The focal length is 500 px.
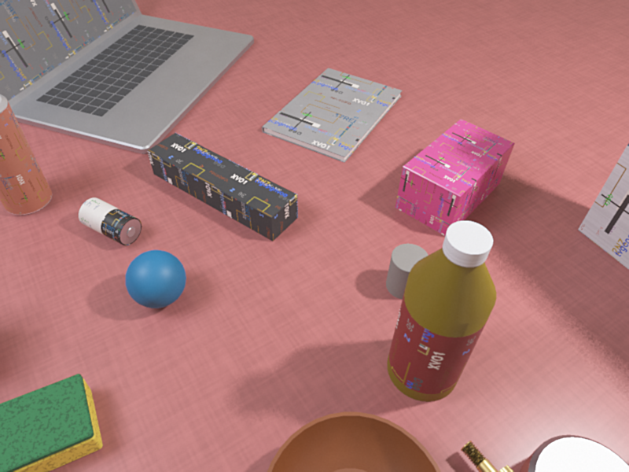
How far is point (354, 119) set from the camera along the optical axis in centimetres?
71.5

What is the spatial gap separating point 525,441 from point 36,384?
42.3 cm

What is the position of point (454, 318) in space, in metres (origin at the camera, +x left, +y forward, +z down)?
(-0.097, 0.349, 0.058)

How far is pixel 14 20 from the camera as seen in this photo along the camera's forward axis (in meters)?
0.713

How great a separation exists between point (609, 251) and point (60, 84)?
0.775 metres

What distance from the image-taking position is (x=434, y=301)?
35.1 centimetres

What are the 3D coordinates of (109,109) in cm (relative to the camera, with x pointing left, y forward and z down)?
(29.1, 71.5, -17.9)

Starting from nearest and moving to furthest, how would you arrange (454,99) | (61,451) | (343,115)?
(61,451)
(343,115)
(454,99)

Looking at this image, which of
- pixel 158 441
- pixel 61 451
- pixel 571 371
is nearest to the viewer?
pixel 61 451

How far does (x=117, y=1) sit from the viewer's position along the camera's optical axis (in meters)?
0.876

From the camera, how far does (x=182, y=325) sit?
48.8 centimetres

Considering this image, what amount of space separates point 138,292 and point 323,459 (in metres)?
0.221

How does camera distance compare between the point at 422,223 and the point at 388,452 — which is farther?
the point at 422,223

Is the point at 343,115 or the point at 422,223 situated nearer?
the point at 422,223

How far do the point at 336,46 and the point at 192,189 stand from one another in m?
0.436

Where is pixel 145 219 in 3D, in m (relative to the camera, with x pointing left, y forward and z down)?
(0.196, 0.585, -0.020)

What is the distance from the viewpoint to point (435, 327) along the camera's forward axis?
0.360m

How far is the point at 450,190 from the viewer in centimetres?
53.3

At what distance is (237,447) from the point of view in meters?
0.410

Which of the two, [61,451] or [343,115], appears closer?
[61,451]

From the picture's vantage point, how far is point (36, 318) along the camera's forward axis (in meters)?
0.490

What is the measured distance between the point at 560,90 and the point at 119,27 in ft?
2.456

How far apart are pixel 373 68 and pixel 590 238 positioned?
0.440 meters
